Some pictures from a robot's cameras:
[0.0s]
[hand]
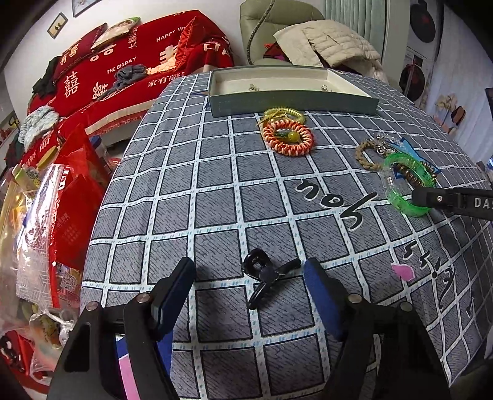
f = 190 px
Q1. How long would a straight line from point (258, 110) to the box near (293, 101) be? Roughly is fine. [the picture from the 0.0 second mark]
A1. approx. 5 cm

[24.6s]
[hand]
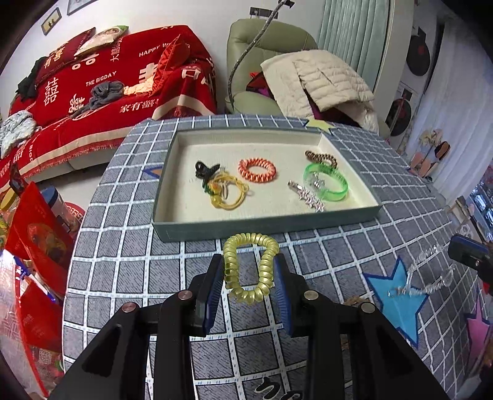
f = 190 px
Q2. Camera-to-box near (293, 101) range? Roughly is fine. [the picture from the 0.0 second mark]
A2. approx. 24 cm

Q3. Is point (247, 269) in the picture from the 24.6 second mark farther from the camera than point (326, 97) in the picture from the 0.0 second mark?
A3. no

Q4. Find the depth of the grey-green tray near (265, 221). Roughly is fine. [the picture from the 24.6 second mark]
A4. approx. 19 cm

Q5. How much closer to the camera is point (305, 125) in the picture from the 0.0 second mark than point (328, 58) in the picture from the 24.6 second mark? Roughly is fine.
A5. 39 cm

